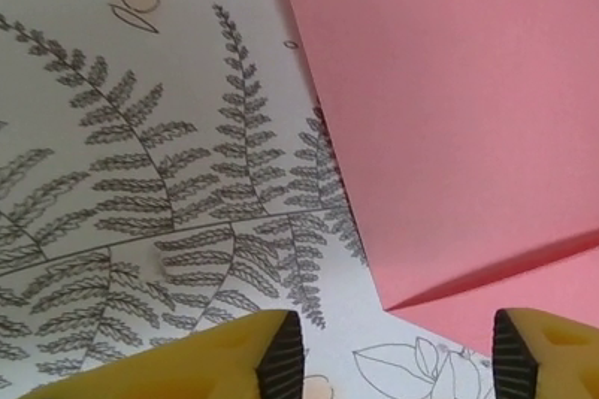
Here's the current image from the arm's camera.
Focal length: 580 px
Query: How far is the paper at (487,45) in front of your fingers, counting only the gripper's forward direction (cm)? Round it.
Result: 7 cm
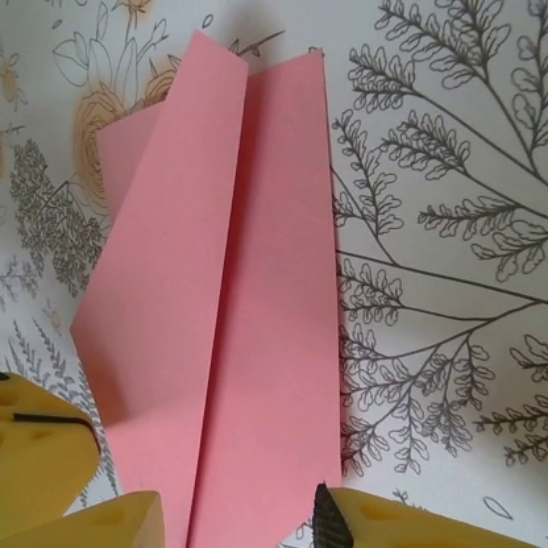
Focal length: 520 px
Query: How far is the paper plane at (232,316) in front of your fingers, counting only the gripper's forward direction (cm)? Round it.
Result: 6 cm
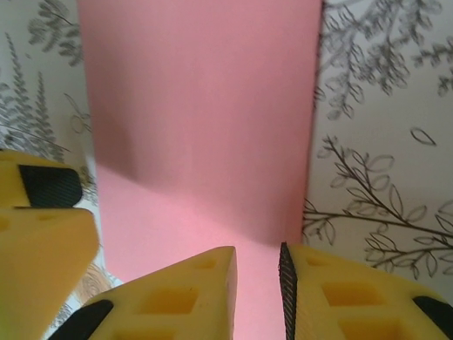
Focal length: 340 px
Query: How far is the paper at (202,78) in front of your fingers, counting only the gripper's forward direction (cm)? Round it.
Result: 3 cm
